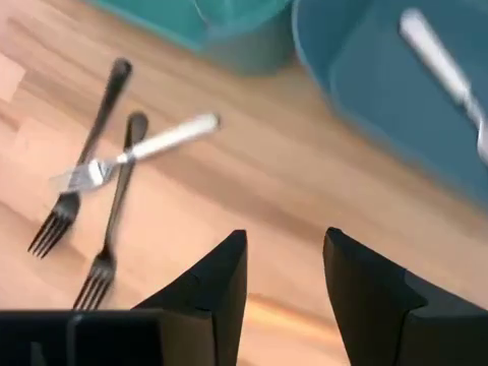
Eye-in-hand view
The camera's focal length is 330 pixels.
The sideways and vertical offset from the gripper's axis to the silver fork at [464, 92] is 155 mm right and 33 mm up.
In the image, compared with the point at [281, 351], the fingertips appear higher.
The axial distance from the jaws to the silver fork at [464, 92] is 177 mm.
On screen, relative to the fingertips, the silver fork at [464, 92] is higher.
